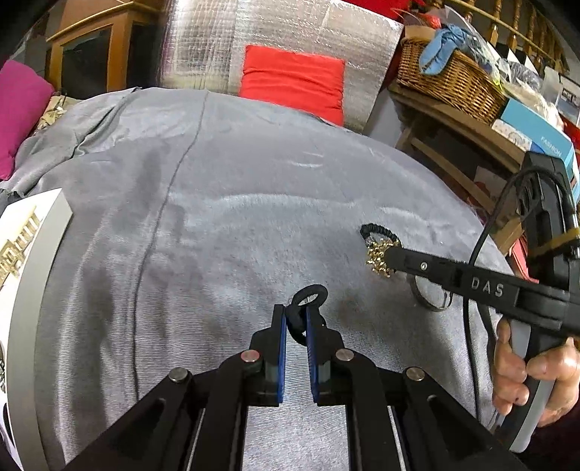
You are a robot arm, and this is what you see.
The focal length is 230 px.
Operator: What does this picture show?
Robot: A black gripper reaches over a grey fabric-covered surface where a few bracelet-like items lie, while a hand holds a second black gripper on the right, with cushions and a wicker basket in the background.
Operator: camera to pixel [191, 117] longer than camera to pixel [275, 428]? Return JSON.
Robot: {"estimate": true}
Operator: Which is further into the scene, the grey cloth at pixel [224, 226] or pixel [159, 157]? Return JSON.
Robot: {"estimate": "pixel [159, 157]"}
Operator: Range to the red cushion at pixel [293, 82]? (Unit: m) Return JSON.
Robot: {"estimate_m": 0.721}
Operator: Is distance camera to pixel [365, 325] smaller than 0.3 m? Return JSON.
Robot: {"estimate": true}
